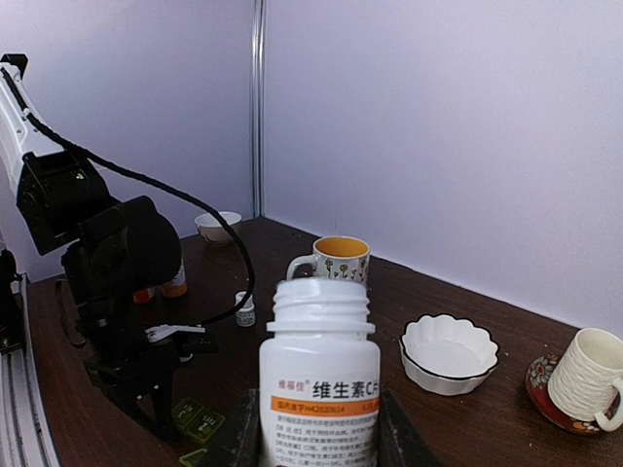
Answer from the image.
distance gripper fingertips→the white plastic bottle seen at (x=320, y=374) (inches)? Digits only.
1.0
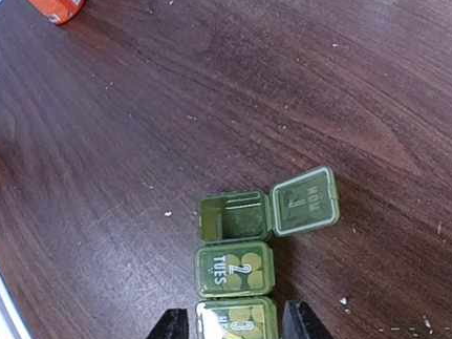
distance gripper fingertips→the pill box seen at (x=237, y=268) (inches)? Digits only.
3.2
